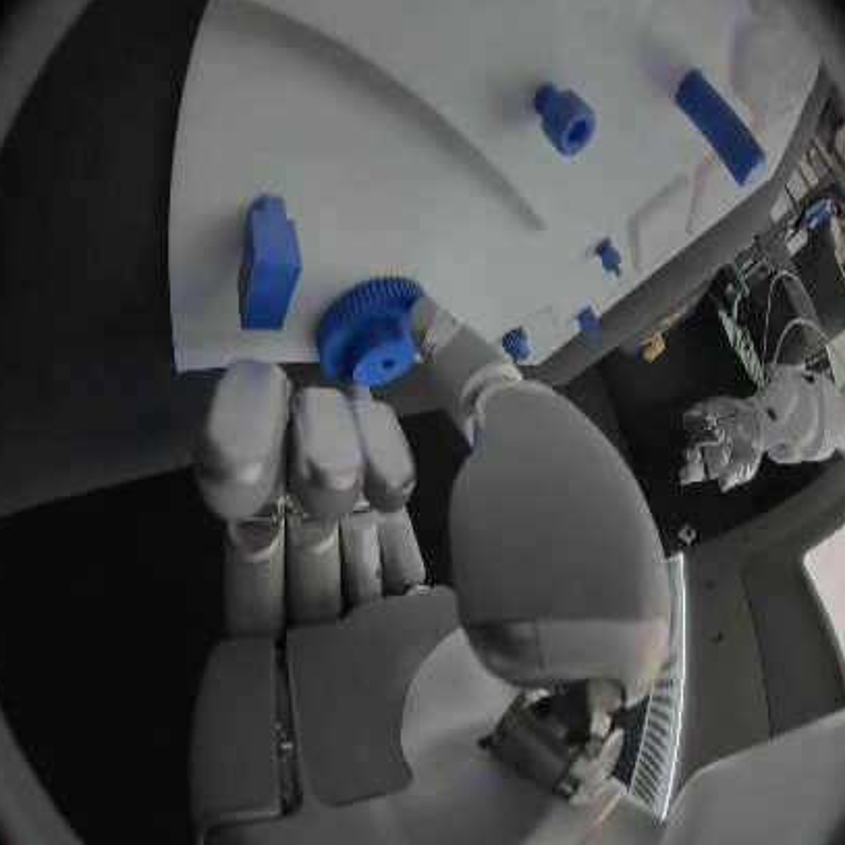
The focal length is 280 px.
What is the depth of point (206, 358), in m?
0.101
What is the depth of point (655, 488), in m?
2.224
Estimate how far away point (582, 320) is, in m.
0.263
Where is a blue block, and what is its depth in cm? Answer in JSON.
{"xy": [268, 262], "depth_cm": 5.4}
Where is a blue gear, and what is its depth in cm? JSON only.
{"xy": [368, 333], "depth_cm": 12.0}
